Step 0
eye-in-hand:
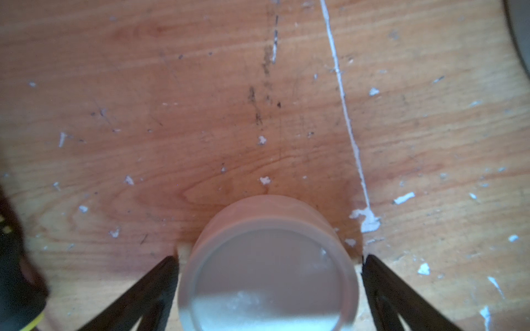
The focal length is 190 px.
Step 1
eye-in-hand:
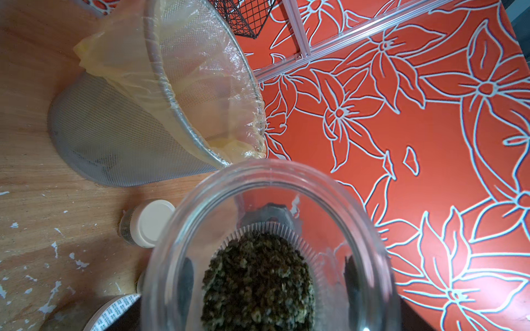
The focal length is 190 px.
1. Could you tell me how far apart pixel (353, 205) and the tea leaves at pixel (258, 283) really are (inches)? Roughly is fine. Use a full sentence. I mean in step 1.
As the crow flies, pixel (353, 205) to the tea leaves at pixel (258, 283) is 2 in.
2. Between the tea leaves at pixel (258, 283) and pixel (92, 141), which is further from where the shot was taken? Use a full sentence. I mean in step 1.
Given pixel (92, 141) and the tea leaves at pixel (258, 283), the farther one from the lens is pixel (92, 141).
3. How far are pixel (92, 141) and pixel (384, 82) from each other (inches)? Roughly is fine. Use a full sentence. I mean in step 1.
The vector from pixel (92, 141) to pixel (384, 82) has a length of 30 in.
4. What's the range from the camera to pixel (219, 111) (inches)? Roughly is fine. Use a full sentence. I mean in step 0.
The distance from the camera to pixel (219, 111) comes out to 3 in.
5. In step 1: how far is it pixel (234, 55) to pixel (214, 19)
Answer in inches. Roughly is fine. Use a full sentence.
The direct distance between pixel (234, 55) and pixel (214, 19) works out to 3 in.
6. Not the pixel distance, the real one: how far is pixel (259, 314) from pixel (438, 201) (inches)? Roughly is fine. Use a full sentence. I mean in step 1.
Taking depth into account, pixel (259, 314) and pixel (438, 201) are 28 in apart.
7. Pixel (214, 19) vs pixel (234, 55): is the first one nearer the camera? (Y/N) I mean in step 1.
Y
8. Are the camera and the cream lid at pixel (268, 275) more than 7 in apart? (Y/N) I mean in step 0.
N
